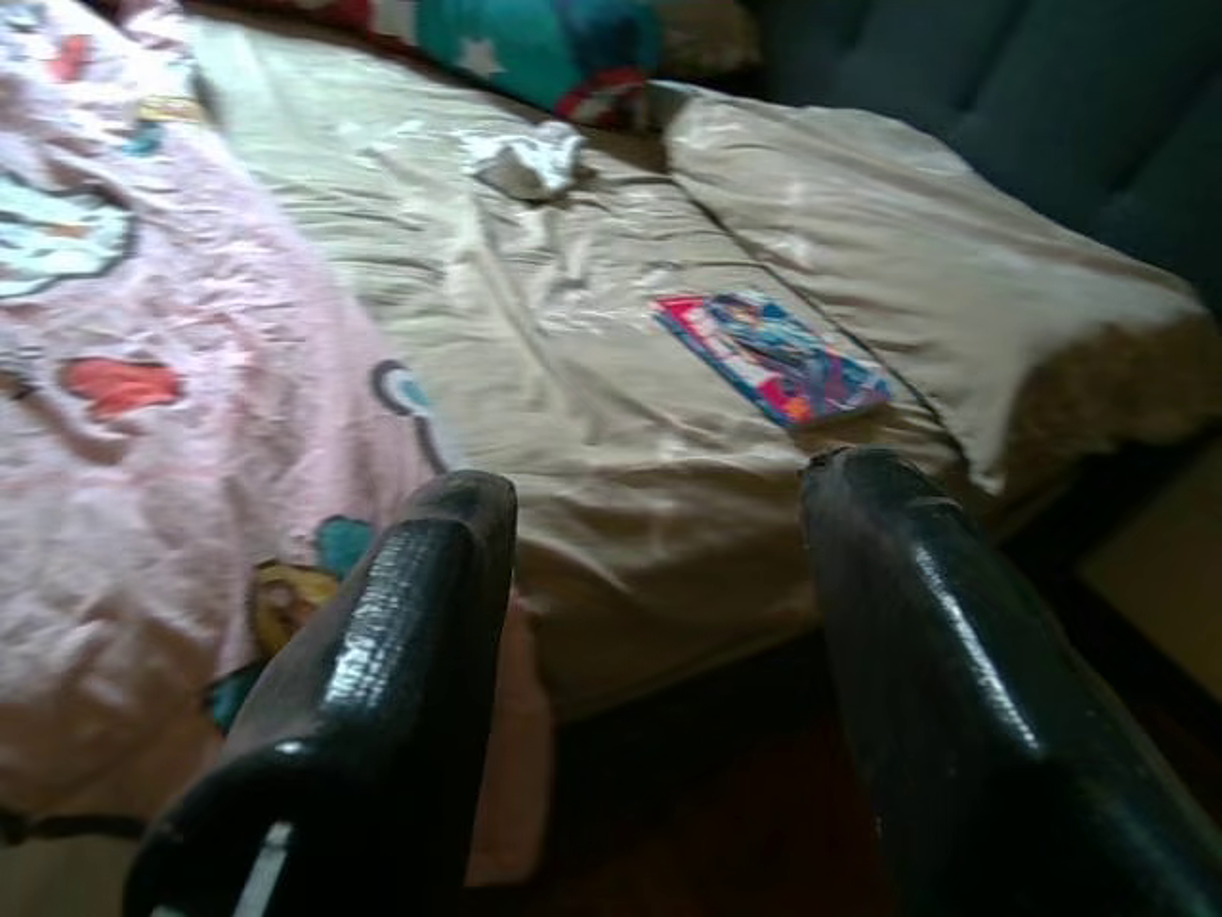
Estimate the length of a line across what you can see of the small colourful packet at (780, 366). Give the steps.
Physical size ≈ 23.0 cm
Edges: (674, 298), (856, 414)
Apparent size = √((856 - 674)² + (414 - 298)²) = 216 px
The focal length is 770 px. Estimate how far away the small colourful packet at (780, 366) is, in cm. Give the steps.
Depth = focal length · physical size / apparent size = 770 · 23.0 / 216 = 82.0 cm
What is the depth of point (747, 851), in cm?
83.8
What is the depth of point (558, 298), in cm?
76.2
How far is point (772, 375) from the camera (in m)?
0.745
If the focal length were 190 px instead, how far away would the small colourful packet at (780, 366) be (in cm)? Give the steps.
Depth = focal length · physical size / apparent size = 190 · 23.0 / 216 = 20.2 cm
